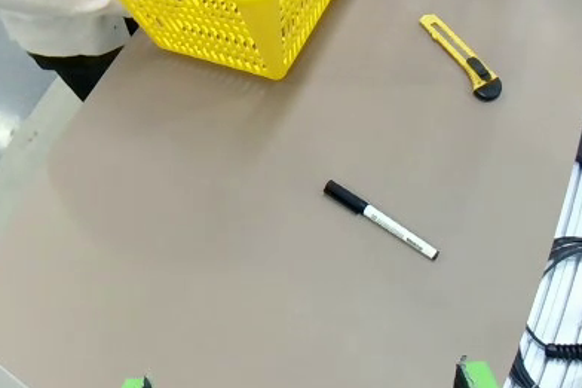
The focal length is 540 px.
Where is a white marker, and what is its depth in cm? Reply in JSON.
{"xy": [336, 191], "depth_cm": 55.7}
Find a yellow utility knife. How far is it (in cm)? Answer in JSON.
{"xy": [487, 86], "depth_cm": 57.8}
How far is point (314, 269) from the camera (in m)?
0.54
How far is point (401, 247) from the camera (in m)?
0.53
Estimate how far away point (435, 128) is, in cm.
58.0
